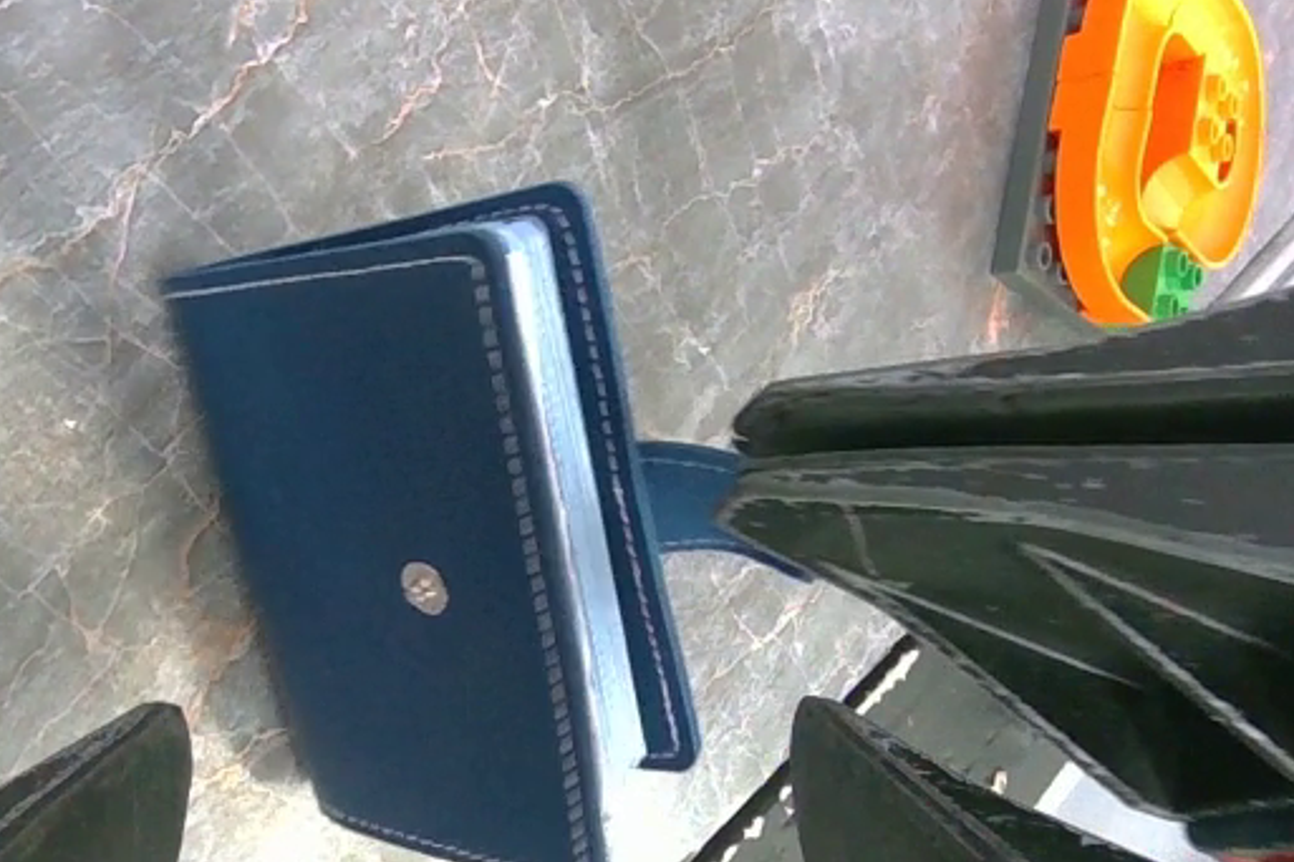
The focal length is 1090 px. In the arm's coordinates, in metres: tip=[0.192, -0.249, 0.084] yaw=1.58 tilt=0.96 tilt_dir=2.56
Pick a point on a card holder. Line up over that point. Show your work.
Card holder: pixel (425, 535)
Going straight down, the gripper lands at: (238, 645)
Error right in the picture ≈ 0.007 m
Error up in the picture ≈ 0.024 m
Picture right, in the arm's axes = (cos(yaw), sin(yaw)) = (cos(1.58), sin(1.58)) = (-0.009, 1.000)
Picture up, in the arm's axes = (-sin(yaw), cos(yaw)) = (-1.000, -0.009)
Move = error right * picture right + error up * picture up = 0.007 * (-0.009, 1.000) + 0.024 * (-1.000, -0.009) = (-0.024, 0.007) m
New position = tip + move = (0.192, -0.249) + (-0.024, 0.007) = (0.168, -0.242) m
Length of the move = sqrt((-0.024)^2 + 0.007^2) = 0.025 m
Lined up to begin with (within 0.02 m)? 0.025 >= 0.02, so no
